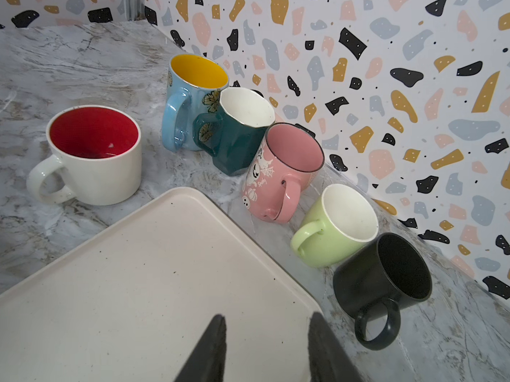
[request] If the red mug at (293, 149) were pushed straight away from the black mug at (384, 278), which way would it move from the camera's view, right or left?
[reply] Left
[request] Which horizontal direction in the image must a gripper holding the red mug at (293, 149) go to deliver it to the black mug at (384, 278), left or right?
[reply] Right
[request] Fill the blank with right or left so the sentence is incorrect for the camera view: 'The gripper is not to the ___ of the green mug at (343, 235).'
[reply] Left
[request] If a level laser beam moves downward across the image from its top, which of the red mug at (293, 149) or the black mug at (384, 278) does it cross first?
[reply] The red mug
